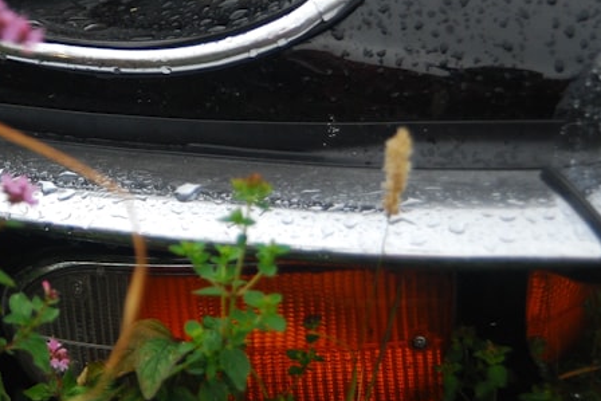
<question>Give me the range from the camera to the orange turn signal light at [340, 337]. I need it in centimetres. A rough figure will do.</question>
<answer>97 cm</answer>
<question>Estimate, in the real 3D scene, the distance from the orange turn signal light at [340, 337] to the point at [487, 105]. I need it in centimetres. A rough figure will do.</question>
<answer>14 cm</answer>
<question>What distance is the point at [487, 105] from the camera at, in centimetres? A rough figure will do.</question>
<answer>93 cm</answer>
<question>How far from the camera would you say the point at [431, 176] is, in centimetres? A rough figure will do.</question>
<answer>92 cm</answer>
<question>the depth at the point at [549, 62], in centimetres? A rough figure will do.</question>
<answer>93 cm</answer>
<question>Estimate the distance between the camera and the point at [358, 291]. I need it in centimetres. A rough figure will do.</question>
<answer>95 cm</answer>
